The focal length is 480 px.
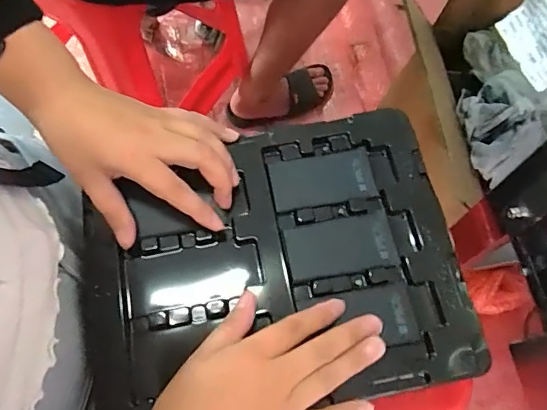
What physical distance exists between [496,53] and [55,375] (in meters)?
0.81

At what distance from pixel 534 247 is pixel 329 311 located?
0.15 meters

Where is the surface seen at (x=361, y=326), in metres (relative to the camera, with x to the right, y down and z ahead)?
(0.062, 0.086, 0.340)

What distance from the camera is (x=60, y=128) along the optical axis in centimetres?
33.3

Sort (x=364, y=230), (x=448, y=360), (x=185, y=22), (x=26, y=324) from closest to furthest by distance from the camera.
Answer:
(x=26, y=324)
(x=448, y=360)
(x=364, y=230)
(x=185, y=22)

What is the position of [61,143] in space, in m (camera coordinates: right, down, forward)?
(-0.149, -0.043, 0.337)

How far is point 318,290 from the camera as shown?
362 millimetres

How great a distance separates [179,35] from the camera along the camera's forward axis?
1.18m

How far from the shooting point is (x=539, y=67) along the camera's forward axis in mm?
316

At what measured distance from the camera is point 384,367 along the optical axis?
0.34m

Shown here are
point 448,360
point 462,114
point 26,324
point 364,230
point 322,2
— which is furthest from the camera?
point 322,2

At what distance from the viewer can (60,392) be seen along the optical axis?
1.073ft

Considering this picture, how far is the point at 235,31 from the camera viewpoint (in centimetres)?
101.1

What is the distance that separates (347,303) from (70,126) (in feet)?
0.77

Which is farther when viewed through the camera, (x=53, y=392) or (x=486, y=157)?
(x=486, y=157)

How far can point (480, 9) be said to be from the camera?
80.1 cm

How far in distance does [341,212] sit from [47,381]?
239 mm

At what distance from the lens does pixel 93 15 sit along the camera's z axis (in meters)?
0.64

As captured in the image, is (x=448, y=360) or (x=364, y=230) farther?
(x=364, y=230)

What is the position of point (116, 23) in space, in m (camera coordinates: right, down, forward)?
(-0.213, -0.245, 0.651)

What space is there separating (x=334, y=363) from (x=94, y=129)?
0.750ft

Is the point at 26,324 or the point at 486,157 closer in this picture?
the point at 26,324

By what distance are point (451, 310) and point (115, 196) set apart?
26.1cm
